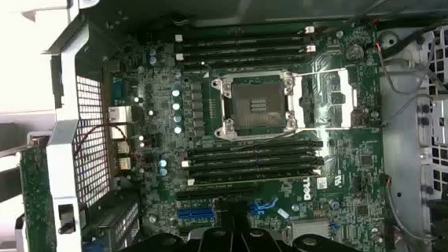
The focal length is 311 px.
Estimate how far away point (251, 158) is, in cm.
34.9
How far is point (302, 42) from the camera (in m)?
0.343
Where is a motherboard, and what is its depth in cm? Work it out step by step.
Position in the image: (279, 163)
Edges: (115, 148), (381, 137)
Size in pixels = sqrt((381 - 115)^2 + (148 - 137)^2) = 266 px
Real size ≈ 29.9 cm
Depth = focal length * real size / size in pixels = 311 * 29.9 / 266 = 35.0 cm
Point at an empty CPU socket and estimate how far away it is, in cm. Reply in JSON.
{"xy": [257, 101], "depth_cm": 34.8}
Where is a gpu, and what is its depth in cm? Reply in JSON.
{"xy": [36, 218], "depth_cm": 29.8}
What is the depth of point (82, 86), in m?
0.260
